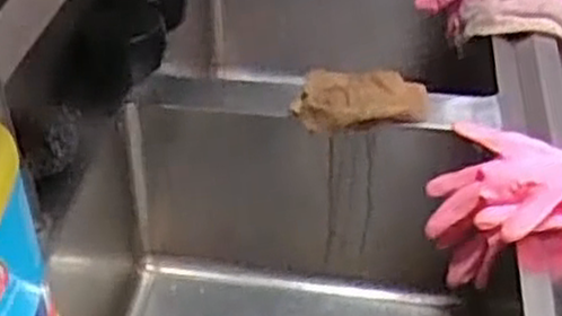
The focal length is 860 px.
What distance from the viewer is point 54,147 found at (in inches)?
33.44

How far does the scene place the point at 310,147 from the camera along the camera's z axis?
1.010m

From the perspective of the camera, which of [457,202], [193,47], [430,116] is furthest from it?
[193,47]

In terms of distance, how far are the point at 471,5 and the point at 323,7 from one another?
366 millimetres

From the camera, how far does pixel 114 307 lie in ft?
3.708

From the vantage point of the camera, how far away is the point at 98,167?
0.993 meters

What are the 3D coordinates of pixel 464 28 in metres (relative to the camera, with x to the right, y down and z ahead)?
(0.240, -0.170, 1.143)

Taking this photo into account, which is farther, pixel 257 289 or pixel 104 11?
pixel 257 289

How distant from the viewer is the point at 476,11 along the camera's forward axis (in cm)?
115.3

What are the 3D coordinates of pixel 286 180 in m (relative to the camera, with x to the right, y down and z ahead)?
(0.006, 0.026, 1.039)

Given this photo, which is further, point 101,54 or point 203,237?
point 203,237

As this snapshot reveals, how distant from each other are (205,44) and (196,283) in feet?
2.080

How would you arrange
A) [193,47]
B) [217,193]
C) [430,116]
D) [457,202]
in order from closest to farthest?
[457,202]
[430,116]
[217,193]
[193,47]

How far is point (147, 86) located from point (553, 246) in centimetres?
48.3

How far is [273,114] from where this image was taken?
978 mm

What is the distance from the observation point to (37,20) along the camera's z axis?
965 mm

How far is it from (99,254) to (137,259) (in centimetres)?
4.8

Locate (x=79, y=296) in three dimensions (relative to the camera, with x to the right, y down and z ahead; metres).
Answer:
(-0.262, 0.180, 1.112)

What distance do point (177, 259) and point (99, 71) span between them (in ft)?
0.883

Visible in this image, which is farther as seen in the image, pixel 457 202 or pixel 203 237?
pixel 203 237

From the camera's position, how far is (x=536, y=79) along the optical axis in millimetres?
1059

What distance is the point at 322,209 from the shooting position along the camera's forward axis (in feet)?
3.473

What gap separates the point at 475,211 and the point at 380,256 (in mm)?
266
